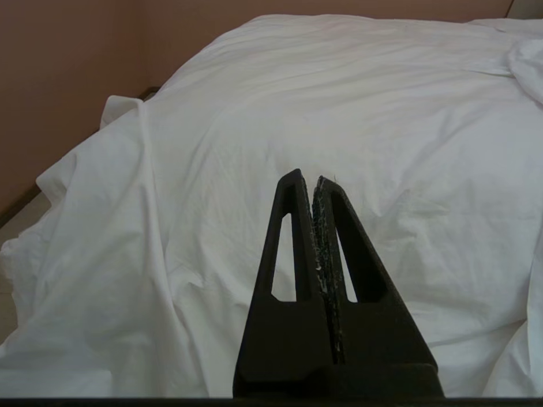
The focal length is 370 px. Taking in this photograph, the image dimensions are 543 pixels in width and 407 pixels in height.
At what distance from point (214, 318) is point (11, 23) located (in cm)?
130.1

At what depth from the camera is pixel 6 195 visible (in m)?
1.224

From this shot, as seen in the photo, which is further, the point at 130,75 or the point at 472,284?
the point at 130,75

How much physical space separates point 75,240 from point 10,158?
98.0cm

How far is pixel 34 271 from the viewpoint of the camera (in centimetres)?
50.7

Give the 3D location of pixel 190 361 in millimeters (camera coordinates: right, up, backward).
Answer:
(-94, -183, -432)

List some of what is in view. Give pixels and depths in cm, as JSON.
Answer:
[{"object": "duvet", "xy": [375, 123], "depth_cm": 50.3}]

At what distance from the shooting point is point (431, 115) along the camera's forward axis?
0.520 m

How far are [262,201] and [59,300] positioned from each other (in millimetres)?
284

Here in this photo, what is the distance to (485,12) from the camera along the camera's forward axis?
2147 mm

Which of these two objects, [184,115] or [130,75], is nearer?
[184,115]

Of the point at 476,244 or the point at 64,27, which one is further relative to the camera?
the point at 64,27

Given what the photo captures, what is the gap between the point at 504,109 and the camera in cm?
52.8

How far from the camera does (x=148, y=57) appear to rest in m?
2.304

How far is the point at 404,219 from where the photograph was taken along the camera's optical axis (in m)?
0.445

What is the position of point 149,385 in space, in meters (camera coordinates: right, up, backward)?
(-0.150, -0.223, -0.458)

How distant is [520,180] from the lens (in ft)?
1.461

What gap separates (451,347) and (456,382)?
1.78 inches
